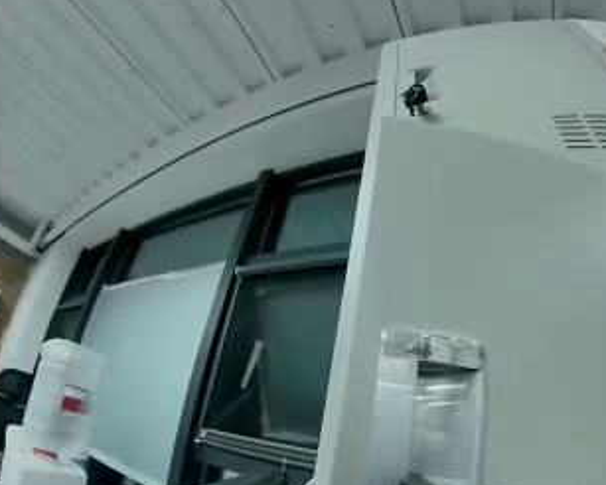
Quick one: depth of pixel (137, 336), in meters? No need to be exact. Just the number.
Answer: 1.7
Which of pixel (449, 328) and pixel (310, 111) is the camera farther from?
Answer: pixel (310, 111)
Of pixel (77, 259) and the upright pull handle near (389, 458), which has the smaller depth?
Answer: upright pull handle near (389, 458)
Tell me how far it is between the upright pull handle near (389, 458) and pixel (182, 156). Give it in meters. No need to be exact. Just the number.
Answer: 2.2
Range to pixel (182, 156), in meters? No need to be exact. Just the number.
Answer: 2.0
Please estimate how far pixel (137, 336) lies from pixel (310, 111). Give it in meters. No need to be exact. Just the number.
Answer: 1.6
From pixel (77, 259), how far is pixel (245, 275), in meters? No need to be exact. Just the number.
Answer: 2.7
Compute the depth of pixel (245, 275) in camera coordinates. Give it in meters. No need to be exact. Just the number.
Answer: 1.4
